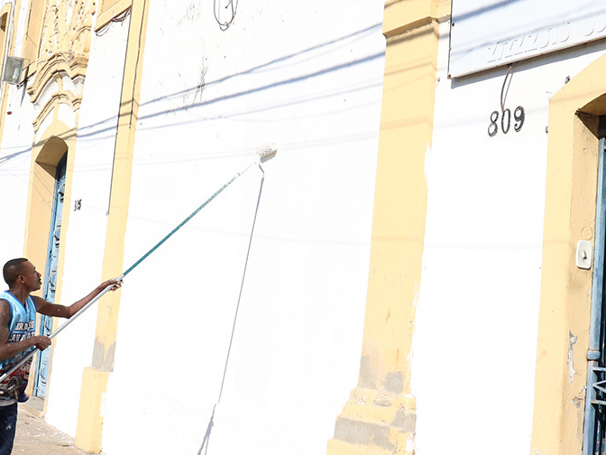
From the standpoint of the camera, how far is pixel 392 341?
17.0 feet

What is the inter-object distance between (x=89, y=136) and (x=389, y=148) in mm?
5816

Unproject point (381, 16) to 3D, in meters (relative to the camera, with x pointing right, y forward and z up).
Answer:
(0.50, 5.73, 1.33)

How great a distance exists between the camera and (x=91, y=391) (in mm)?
8710

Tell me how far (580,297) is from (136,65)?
5.98 metres

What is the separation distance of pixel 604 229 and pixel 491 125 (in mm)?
809

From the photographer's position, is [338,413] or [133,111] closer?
[338,413]

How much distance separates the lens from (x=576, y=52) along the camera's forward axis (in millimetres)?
4410

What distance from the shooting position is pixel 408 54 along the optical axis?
5.37 m

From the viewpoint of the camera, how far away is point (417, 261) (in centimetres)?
513

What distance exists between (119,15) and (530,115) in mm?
6523

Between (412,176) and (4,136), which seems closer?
(412,176)

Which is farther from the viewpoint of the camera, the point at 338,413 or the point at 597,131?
the point at 338,413

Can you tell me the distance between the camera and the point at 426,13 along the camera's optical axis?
5.22m

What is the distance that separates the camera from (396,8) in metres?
5.46

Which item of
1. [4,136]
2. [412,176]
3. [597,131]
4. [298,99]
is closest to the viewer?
[597,131]

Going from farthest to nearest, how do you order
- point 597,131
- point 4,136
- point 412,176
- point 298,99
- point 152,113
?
point 4,136, point 152,113, point 298,99, point 412,176, point 597,131

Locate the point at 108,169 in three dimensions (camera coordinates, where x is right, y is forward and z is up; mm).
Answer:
(-2080, 9576, 622)

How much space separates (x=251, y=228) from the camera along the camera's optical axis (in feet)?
22.6

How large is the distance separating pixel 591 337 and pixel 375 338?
1.33 meters

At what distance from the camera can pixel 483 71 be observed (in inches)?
192

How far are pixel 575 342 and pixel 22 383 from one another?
3.25 m

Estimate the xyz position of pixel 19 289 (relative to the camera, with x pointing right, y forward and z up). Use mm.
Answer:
(-1764, 5563, -385)
